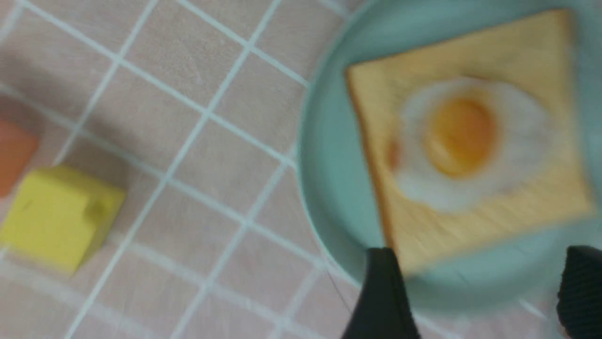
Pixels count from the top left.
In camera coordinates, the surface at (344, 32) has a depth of 21.3 centimeters.
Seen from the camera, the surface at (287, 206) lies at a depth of 23.5 centimeters.
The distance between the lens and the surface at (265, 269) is 23.8 centimeters.
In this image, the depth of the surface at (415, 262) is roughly 23.3 centimeters.
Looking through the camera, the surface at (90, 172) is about 21.7 centimeters away.
